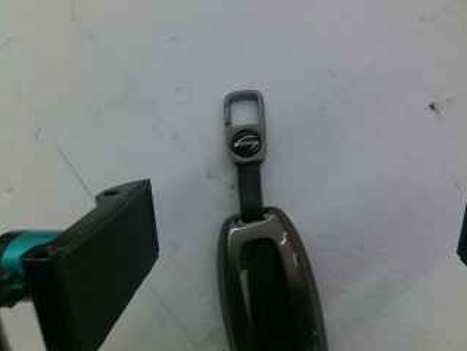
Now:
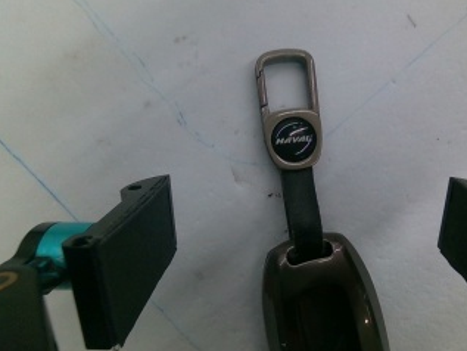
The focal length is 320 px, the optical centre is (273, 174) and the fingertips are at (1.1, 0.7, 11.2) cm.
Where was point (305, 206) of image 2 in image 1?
[251, 188]
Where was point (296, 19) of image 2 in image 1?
[253, 75]
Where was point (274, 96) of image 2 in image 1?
[236, 121]
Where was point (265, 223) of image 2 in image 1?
[227, 207]
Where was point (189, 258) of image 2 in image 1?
[169, 233]
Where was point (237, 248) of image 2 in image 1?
[205, 225]
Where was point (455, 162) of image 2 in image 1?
[375, 163]
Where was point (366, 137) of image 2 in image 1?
[303, 146]
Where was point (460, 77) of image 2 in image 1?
[371, 105]
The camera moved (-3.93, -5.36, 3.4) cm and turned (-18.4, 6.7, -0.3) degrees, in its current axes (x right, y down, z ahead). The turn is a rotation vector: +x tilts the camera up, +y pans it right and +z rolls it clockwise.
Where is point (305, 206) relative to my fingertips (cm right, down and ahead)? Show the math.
Match in image 1: (251, 188)
Lens distortion: small
Without the rotation = (251, 188) rotated by (18.4, -6.7, 0.3) degrees = (211, 82)
Shift in y = 82 - 206 = -124 px
Pixels from centre = 82 - 174 = -92 px
Depth = (focal length × move down - pixels from centre × move ahead) / shift = (320 × (-5.36) - (-92) × 3.4) / (-124) = (-1715.2 - (-312.8)) / (-124) = -1402.4 / (-124) = 11.3 cm
Right of the camera = (x - centre x) × depth / focal length = (305 - 273) × 11.3 / 320 = 1.1 cm
Down from the camera = (y - centre y) × depth / focal length = (206 - 174) × 11.3 / 320 = 1.1 cm
Offset = (right, down, depth) - fingertips = (1.1, 1.1, 11.3) - (1.1, 0.7, 11.2) = (0.0, 0.4, 0.1) cm
Between the fingers? yes
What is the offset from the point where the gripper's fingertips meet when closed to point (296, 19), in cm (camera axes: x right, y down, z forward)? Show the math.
Match in image 1: (253, 75)
Lens distortion: small
Without the rotation = (253, 75) rotated by (18.4, -6.7, 0.3) degrees = (209, -58)
Shift in x = 209 - 296 = -87 px
Pixels from centre = 209 - 273 = -64 px
Depth = (focal length × move right - pixels from centre × move ahead) / shift = (320 × (-3.93) - (-64) × 3.4) / (-87) = (-1257.6 - (-217.6)) / (-87) = -1040 / (-87) = 12.0 cm
Right of the camera = (x - centre x) × depth / focal length = (296 - 273) × 12.0 / 320 = 0.9 cm
Down from the camera = (y - centre y) × depth / focal length = (19 - 174) × 12.0 / 320 = -5.8 cm
Offset = (right, down, depth) - fingertips = (0.9, -5.8, 12.0) - (1.1, 0.7, 11.2) = (-0.2, -6.5, 0.8) cm
Between the fingers? no
